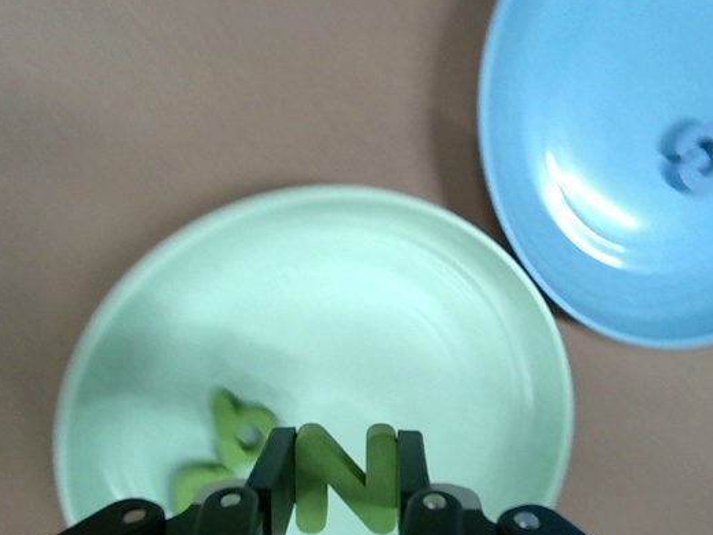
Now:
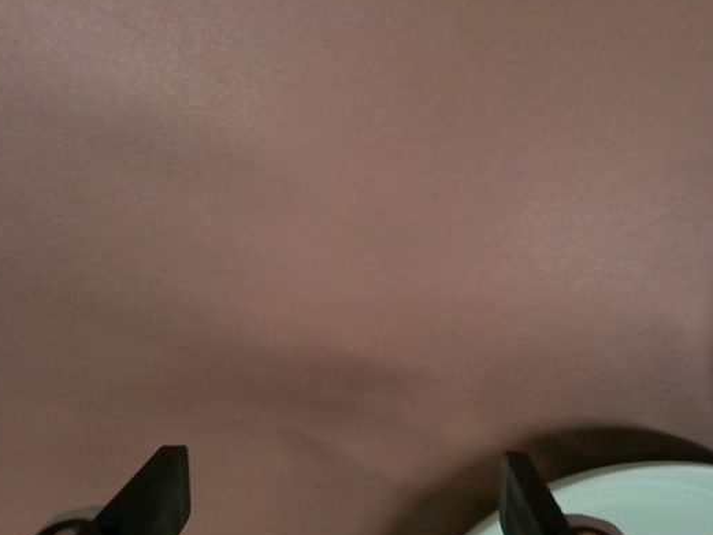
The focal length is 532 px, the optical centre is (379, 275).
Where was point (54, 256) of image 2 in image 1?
out of view
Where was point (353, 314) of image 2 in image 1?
[68, 40]
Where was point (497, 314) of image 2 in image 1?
[224, 54]
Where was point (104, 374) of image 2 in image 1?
out of view
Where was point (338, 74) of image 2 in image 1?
out of view
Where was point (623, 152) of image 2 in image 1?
out of view
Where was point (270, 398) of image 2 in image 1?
out of view
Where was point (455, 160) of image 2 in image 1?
out of view
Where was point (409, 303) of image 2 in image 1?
[131, 34]
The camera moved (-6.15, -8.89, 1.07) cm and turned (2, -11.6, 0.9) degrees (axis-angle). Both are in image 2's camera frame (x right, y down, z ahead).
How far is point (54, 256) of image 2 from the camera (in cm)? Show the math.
Match in image 1: out of view, so can't triangulate
Depth by eye ≈ 19.1 cm
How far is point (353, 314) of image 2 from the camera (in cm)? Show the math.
Match in image 1: (68, 40)
Lens distortion: small
Corrected for the turn = (68, 40) rotated by (-2, 11.6, -0.9) degrees = (199, 85)
Parallax in y = 85 - 314 = -229 px
Pixels from centre = 85 - 275 = -190 px
Depth = (focal length · move down - pixels from centre · move ahead) / parallax = (532 · (-8.89) - (-190) · 1.07) / (-229) = (-4729.48 - (-203.3)) / (-229) = -4526.18 / (-229) = 19.8 cm
